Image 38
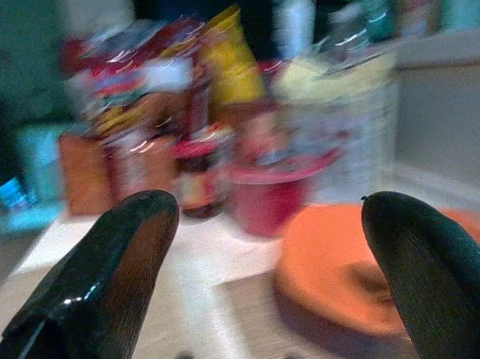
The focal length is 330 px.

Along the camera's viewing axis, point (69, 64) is 458mm out.
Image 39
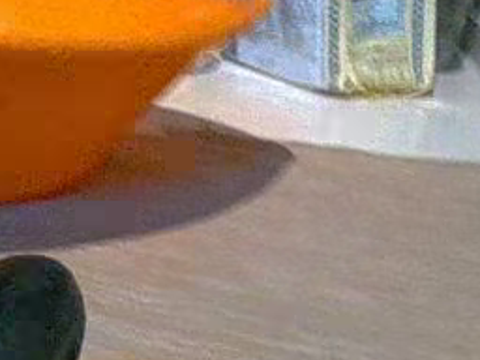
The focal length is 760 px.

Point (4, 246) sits 201mm from the camera.
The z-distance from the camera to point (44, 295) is 91mm.
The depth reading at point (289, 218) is 237mm.
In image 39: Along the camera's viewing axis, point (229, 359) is 156mm out.
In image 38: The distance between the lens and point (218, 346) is 250mm.
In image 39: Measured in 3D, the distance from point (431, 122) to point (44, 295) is 327mm.
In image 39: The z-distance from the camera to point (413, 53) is 450mm.
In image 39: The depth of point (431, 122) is 391mm.
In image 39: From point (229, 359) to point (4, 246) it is 78mm.
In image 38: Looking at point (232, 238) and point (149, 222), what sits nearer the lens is point (149, 222).
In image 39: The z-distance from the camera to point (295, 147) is 319mm.
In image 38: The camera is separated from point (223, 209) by 495mm.
